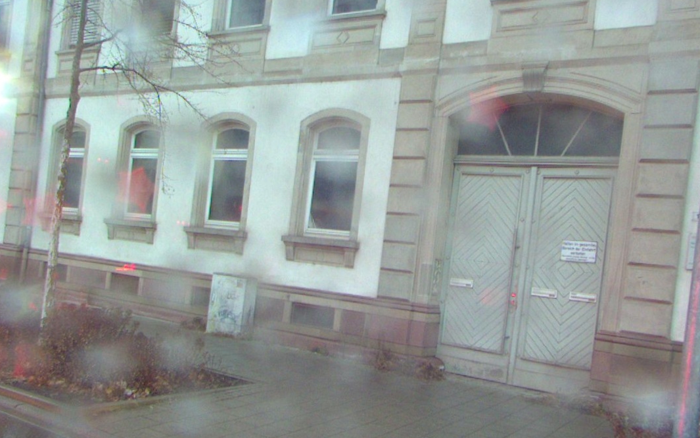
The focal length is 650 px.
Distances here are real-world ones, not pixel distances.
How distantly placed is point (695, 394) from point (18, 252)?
46.3ft

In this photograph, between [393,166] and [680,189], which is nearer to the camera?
[680,189]

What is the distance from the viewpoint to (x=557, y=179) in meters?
9.47

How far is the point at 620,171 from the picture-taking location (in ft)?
28.5

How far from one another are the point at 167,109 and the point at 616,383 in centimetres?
972

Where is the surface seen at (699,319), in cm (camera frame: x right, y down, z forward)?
(428, 118, 785)

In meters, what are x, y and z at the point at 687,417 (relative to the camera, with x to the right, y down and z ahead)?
(4.11, 2.33, 7.70)

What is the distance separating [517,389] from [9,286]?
1194cm

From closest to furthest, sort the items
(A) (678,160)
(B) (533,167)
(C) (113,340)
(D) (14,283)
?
(C) (113,340), (A) (678,160), (B) (533,167), (D) (14,283)

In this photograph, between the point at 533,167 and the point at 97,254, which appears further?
the point at 97,254

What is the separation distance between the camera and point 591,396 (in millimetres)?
8251

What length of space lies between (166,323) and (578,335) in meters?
7.51

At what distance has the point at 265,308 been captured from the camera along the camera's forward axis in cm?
1113

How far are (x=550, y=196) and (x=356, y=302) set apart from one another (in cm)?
335

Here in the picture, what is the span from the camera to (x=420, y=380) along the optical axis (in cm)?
892

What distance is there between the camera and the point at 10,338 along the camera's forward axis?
7088 mm

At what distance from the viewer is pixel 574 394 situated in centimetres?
887

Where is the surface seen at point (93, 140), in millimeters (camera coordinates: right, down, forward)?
(-5634, -1632, 14463)

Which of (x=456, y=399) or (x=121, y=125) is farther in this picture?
(x=121, y=125)

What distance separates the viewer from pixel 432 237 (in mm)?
9926

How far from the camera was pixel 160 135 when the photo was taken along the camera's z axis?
43.1 feet

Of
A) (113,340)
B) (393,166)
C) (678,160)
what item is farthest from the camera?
(393,166)

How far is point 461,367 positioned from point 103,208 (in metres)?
8.56
